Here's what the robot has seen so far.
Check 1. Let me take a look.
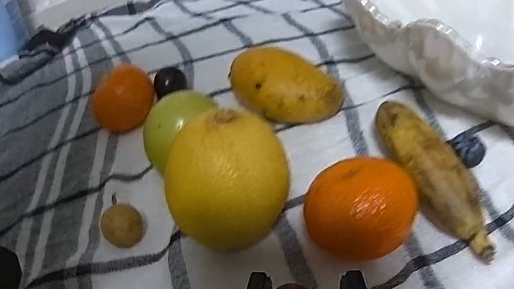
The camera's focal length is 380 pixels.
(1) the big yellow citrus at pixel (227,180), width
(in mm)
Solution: Something like 53 mm.
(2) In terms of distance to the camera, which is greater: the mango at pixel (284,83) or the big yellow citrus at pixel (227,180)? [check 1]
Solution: The mango, by depth.
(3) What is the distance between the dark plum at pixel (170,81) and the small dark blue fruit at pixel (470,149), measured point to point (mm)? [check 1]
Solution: That's roughly 197 mm.
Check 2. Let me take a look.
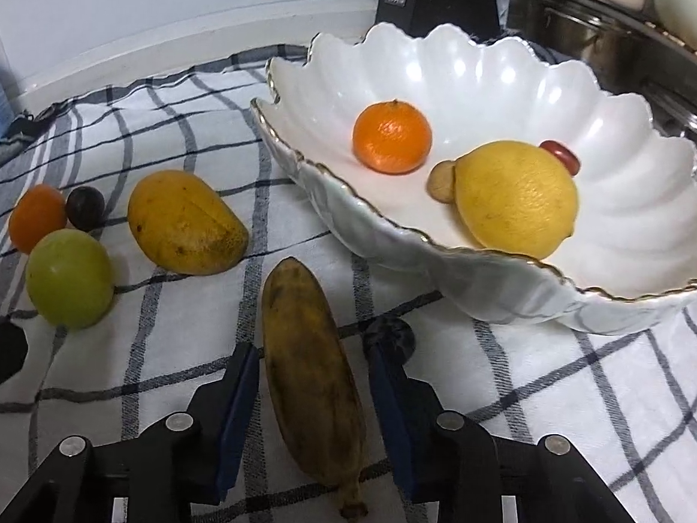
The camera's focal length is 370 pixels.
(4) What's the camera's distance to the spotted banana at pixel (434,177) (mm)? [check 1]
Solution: Estimated at 167 mm.
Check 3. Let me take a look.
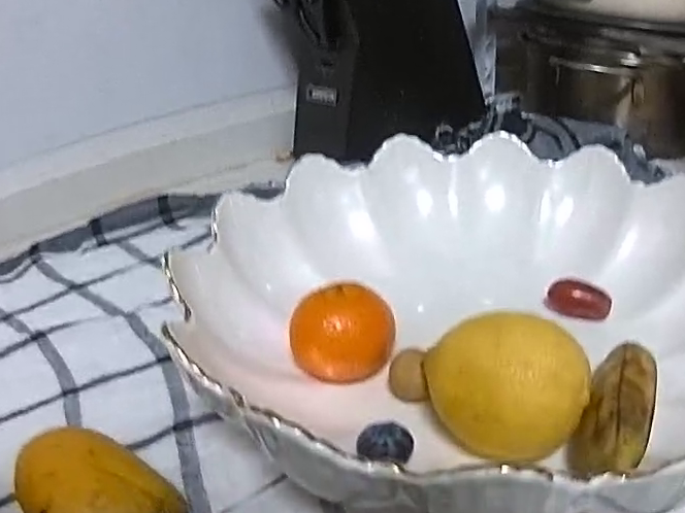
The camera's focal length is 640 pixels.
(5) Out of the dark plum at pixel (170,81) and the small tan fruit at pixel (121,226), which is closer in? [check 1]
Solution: The small tan fruit is closest.
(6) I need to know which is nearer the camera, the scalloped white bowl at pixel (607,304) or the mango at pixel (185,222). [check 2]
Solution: The scalloped white bowl sits closer.
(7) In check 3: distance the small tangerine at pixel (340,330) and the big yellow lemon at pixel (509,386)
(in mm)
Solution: roughly 85 mm
